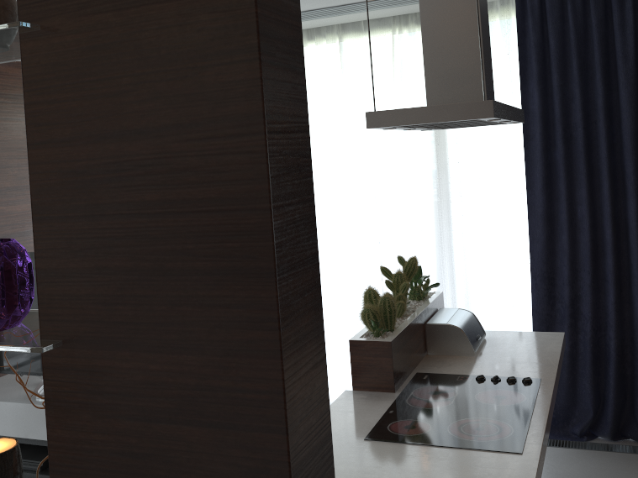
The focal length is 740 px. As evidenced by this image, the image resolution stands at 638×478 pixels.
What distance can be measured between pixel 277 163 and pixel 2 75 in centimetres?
447

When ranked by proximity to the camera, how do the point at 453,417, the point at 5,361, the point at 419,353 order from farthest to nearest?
the point at 5,361
the point at 419,353
the point at 453,417

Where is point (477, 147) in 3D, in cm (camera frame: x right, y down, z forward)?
(95, -55, 448)

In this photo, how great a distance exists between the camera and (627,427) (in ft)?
14.5

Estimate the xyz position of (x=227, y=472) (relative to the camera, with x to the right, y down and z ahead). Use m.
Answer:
(-0.09, 0.21, 0.71)

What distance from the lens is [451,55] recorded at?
3069 millimetres

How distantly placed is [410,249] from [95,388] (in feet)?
13.4

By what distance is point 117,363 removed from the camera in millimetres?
741

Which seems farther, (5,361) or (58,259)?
(5,361)

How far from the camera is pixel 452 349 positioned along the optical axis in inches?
138

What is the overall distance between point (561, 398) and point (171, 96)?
168 inches

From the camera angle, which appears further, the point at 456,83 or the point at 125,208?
the point at 456,83

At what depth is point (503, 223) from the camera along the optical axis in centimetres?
454

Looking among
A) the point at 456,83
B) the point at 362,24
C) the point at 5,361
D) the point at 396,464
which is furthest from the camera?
the point at 362,24

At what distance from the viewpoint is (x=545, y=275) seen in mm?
4437

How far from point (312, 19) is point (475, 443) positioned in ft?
9.14

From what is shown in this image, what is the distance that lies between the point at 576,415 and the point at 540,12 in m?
2.34

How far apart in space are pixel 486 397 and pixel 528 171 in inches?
73.7

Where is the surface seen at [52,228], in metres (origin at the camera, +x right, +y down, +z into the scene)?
(-0.27, -0.01, 0.75)

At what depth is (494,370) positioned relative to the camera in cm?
326

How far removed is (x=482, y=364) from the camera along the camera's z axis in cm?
336

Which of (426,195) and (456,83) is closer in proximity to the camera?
(456,83)

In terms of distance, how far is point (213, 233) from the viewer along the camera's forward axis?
27.0 inches
